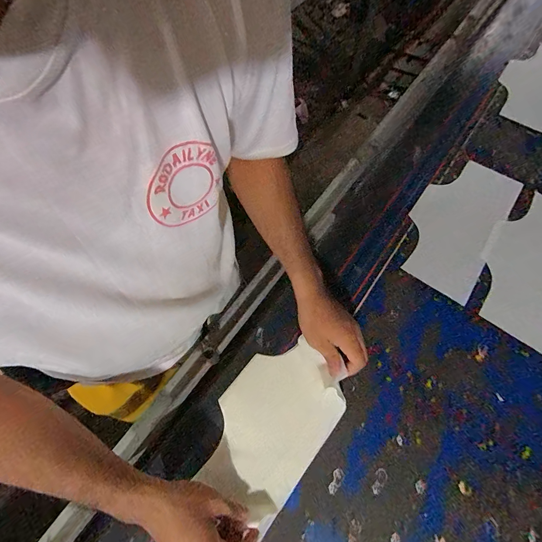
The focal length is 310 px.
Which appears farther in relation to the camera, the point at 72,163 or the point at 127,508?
the point at 127,508

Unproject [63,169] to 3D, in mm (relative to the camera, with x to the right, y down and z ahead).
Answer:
(-125, -61, 187)

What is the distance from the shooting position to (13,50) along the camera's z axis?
0.444ft

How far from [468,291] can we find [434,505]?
0.35m

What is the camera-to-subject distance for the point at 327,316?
0.43 m

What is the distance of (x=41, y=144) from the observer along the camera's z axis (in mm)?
171

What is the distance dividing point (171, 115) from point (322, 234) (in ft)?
1.50

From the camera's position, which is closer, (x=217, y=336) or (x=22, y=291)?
(x=22, y=291)

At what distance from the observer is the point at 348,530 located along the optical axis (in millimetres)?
434

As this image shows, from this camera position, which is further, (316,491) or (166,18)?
(316,491)

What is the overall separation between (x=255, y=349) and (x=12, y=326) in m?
0.36

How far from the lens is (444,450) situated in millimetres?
474

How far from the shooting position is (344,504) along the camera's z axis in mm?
446

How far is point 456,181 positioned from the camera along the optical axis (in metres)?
0.66

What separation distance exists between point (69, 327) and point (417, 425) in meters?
0.50

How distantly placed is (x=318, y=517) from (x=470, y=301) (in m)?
0.44

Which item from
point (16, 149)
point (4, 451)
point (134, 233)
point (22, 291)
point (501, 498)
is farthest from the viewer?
point (501, 498)

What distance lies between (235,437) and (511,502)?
0.41m

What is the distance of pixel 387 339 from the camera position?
1.781 feet

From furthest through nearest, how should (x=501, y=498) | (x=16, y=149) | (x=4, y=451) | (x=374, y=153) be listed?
(x=374, y=153) → (x=501, y=498) → (x=4, y=451) → (x=16, y=149)

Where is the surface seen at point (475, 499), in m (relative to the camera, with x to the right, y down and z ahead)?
(0.294, 0.329, 0.447)

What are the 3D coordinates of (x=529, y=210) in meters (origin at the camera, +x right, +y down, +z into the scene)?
(0.515, -0.121, 0.621)

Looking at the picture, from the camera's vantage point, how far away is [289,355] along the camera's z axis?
20.49 inches
